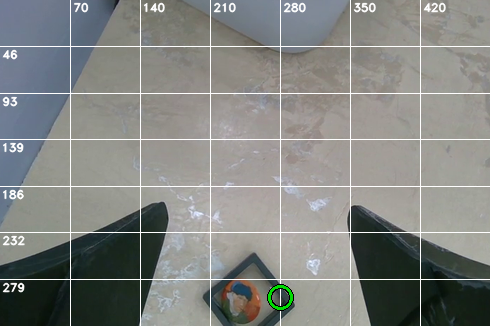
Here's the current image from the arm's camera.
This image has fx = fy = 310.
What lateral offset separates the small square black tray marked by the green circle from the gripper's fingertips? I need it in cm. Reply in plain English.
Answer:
Estimate: 1.6 centimetres right.
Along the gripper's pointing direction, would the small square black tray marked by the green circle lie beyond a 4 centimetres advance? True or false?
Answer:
False
